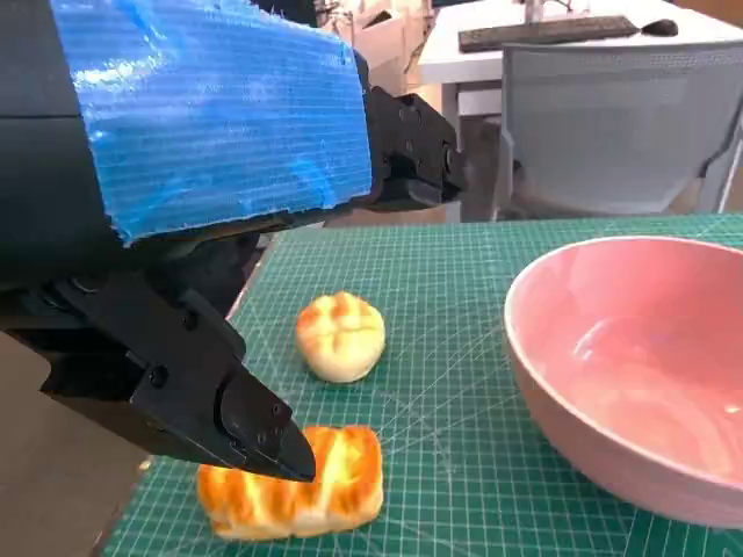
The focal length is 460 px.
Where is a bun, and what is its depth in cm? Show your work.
Position in the image: (339, 335)
Edge pixels: (309, 305), (372, 368)
Size in pixels = √((372 - 309)² + (368 - 305)²) = 89 px
Actual size ≈ 7.3 cm
Depth = focal length × actual size / size in pixels = 460 × 7.3 / 89 = 37.7 cm
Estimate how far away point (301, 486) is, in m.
0.251
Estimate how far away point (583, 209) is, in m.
1.117
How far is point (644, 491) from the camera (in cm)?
21.0
